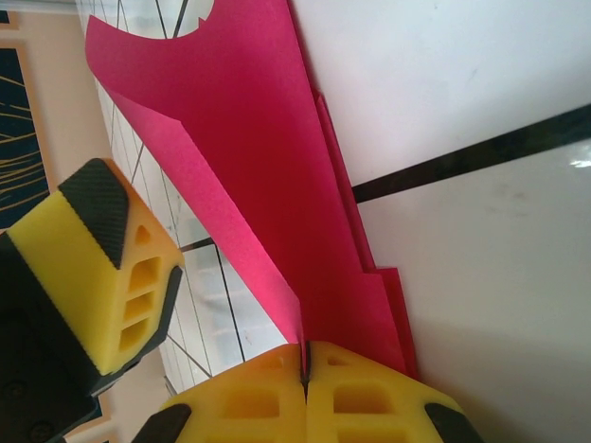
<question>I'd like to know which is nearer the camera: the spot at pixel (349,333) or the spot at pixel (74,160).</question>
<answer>spot at pixel (349,333)</answer>
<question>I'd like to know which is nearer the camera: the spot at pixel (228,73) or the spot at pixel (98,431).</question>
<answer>spot at pixel (228,73)</answer>
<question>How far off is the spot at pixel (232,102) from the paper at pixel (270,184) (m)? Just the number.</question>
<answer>0.025</answer>
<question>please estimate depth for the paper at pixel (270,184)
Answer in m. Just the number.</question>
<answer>0.099</answer>
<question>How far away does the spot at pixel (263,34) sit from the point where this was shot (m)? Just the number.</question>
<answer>0.094</answer>
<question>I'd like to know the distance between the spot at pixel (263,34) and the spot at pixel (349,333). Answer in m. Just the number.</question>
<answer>0.078</answer>
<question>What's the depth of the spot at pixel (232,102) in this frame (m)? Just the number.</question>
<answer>0.102</answer>
